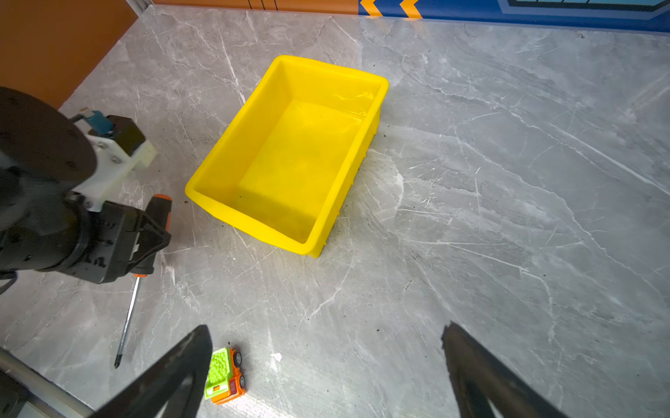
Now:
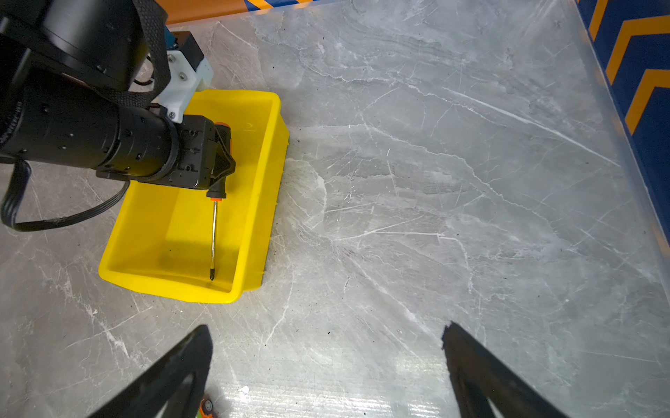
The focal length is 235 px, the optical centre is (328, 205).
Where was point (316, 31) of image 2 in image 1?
[423, 44]
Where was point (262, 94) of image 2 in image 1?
[373, 76]
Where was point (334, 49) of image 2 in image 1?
[438, 63]
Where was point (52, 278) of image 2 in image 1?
[128, 192]
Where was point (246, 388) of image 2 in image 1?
[279, 355]
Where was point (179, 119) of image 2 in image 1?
moved
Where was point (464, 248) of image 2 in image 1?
[550, 292]
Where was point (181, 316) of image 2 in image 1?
[233, 264]
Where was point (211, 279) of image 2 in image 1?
hidden
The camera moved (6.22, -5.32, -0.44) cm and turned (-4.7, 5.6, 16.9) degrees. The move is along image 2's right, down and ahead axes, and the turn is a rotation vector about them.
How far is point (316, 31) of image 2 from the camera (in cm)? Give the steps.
Match in image 1: (423, 44)
Lens distortion: small, but non-square pixels can throw off triangulation
Depth: about 42.1 cm
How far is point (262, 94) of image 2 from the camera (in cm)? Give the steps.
Match in image 1: (373, 76)
Lens distortion: small, but non-square pixels can throw off triangulation
Depth: about 30.0 cm
